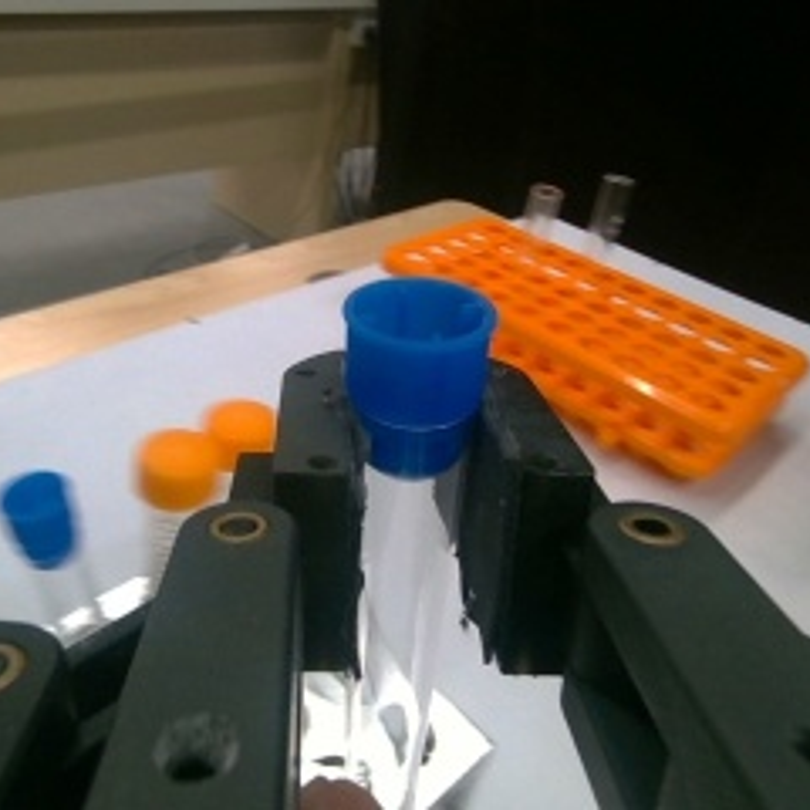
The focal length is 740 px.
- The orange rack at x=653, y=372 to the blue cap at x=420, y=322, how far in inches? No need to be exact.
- 13 inches.
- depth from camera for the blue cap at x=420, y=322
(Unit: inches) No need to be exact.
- 4 inches.
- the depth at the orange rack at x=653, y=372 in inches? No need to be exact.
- 15 inches.
